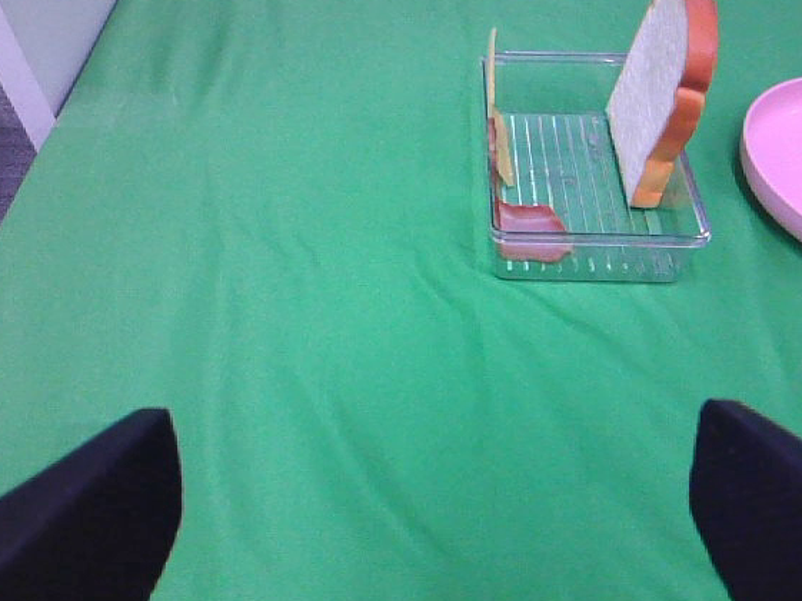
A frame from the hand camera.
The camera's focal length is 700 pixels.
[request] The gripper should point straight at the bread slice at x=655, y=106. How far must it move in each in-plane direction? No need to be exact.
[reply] The move is 15cm right and 1cm up.
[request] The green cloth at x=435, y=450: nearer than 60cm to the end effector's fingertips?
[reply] Yep
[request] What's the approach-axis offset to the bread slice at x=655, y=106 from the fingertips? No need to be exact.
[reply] 37cm along the approach axis.
